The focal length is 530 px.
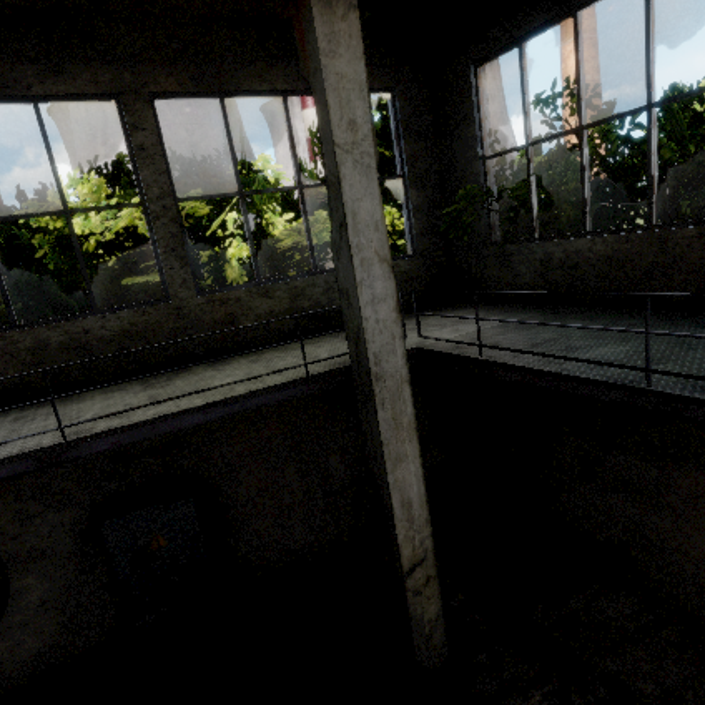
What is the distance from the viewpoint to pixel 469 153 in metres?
8.50

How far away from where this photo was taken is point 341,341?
24.8ft

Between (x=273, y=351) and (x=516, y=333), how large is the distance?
3.39 meters

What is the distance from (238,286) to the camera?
7981mm

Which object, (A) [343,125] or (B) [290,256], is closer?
(A) [343,125]

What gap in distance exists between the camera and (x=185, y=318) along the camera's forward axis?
25.0 ft

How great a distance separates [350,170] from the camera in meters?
5.26

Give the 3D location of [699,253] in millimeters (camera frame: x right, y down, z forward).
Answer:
(3707, -1040, 5616)

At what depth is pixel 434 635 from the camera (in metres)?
6.38

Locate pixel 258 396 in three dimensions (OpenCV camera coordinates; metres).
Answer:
(-1.00, 0.49, 5.72)

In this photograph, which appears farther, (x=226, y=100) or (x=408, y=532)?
(x=226, y=100)

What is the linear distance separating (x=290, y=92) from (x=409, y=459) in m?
5.62

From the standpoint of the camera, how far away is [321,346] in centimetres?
744

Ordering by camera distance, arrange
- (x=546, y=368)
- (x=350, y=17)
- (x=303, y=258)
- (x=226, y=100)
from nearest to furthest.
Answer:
1. (x=546, y=368)
2. (x=350, y=17)
3. (x=303, y=258)
4. (x=226, y=100)

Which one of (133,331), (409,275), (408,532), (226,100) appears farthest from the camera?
(226,100)

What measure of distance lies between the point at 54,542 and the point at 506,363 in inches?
251

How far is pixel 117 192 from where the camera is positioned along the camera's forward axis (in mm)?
13280

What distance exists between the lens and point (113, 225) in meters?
11.8

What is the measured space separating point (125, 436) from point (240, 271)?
831 centimetres

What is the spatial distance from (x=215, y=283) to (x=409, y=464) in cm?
935

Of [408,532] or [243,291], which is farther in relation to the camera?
[243,291]

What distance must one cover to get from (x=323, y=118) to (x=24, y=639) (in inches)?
300

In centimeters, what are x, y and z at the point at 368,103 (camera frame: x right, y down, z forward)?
(16, -237, 527)
